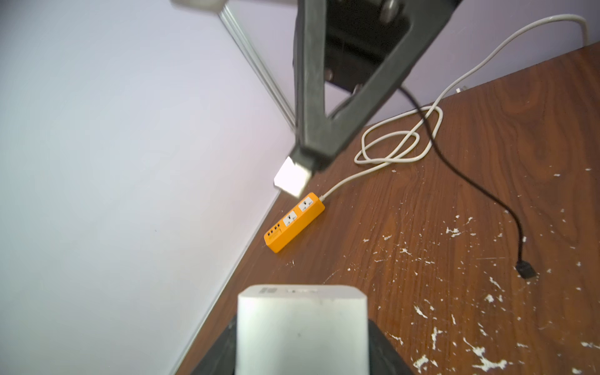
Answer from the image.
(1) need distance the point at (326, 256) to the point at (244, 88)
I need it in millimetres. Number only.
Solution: 524
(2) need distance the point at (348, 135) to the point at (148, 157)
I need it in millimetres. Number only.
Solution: 506
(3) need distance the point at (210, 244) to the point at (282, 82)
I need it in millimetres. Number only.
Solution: 504
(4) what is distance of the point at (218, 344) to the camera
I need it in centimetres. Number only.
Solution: 7.6
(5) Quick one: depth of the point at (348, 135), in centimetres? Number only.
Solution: 8.8
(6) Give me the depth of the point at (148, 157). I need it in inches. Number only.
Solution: 17.8
